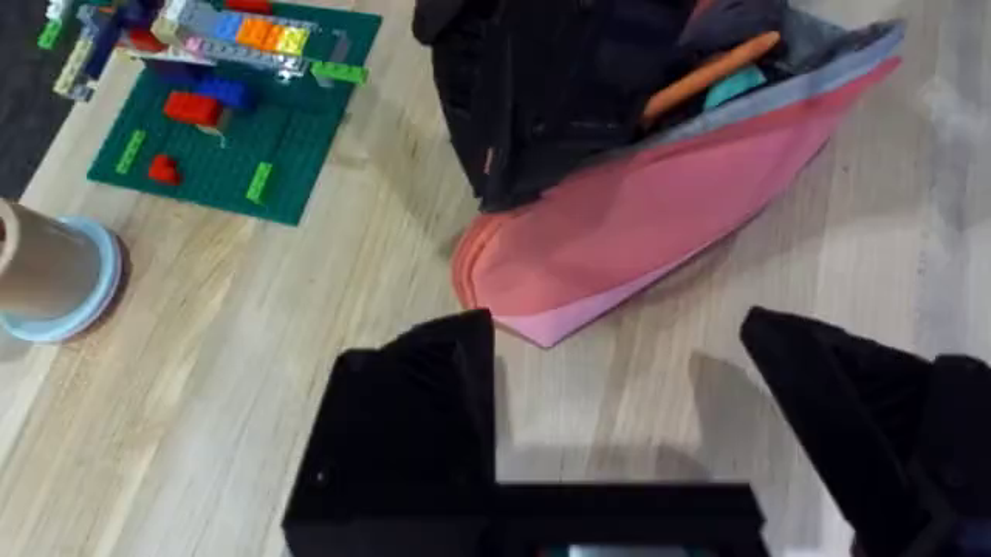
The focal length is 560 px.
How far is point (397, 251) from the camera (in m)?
0.330
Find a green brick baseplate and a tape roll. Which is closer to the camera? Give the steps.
Green brick baseplate: at (234, 130), depth: about 36.9 cm
Tape roll: at (47, 269), depth: about 30.6 cm
Comparison: 30.6 < 36.9
Closer: tape roll
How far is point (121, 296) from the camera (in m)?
0.347
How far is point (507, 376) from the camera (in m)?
0.297
